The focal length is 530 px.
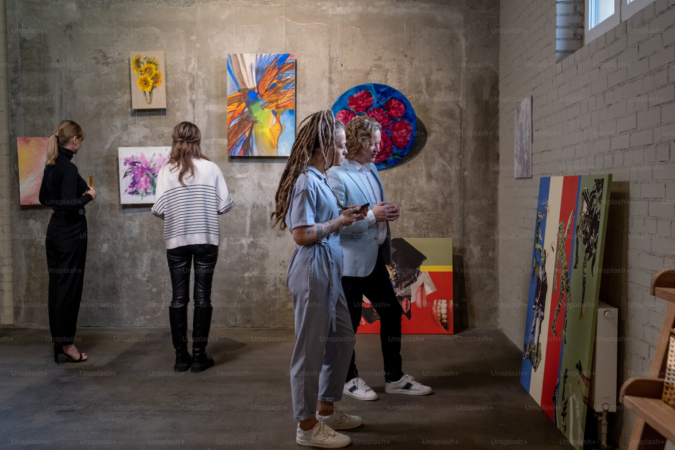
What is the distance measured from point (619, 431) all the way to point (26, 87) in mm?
5334

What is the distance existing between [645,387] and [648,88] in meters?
1.45

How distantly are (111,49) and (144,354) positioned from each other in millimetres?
2781

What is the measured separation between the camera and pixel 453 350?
4234 mm

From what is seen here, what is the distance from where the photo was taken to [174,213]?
3.67m

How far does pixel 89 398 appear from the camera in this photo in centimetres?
327

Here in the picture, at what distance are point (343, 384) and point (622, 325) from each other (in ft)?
4.63

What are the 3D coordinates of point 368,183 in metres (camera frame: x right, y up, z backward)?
(0.19, 0.25, -3.19)

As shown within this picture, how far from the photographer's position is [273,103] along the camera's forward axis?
15.8ft

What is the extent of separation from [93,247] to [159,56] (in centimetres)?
187

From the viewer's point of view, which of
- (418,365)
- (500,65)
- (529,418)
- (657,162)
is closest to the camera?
(657,162)

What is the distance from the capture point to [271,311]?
4950mm

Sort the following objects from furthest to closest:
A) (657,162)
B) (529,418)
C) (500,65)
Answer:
(500,65) > (529,418) > (657,162)

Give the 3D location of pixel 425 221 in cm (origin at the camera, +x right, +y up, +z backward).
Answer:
(80, 3, -489)

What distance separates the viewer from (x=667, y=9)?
226cm

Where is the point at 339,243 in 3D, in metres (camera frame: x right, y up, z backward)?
(0.01, -0.09, -2.56)

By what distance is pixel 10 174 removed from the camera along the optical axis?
497 centimetres

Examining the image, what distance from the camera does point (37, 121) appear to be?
4.92 meters

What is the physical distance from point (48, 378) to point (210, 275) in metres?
1.28

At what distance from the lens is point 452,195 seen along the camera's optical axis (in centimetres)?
487

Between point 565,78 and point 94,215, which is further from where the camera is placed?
point 94,215

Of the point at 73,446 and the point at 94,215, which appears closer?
the point at 73,446

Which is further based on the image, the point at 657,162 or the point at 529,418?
the point at 529,418
